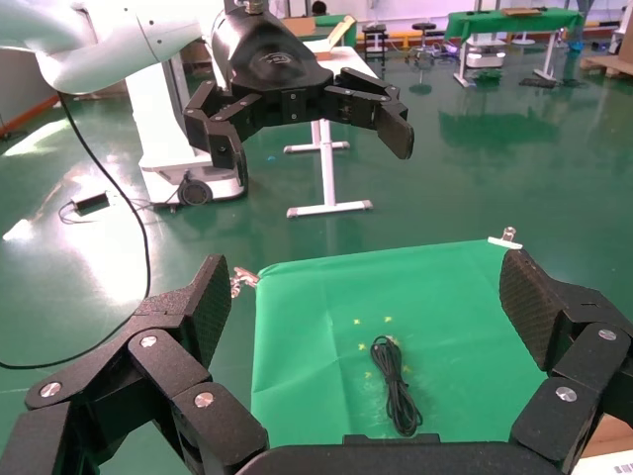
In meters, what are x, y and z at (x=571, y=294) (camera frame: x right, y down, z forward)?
(0.069, 0.015, 0.113)

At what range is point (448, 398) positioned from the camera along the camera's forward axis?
2.154 feet

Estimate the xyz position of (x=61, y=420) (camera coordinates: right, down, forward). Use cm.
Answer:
(-4.6, 3.3, 8.0)

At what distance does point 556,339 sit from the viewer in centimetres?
11.0

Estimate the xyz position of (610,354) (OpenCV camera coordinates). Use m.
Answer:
(0.063, 0.025, 0.088)

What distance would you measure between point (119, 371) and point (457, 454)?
0.074 metres

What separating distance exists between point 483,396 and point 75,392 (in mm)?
682

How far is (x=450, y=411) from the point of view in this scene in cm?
63.6

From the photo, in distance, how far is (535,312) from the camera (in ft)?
0.389

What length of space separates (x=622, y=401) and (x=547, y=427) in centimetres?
3.8

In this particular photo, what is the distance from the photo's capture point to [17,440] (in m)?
0.076

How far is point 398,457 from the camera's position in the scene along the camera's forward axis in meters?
0.065

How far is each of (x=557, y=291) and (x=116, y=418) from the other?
0.114 meters

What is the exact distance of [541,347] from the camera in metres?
0.116

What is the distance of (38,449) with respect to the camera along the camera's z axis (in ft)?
0.243

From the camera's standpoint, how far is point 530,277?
12.3 centimetres
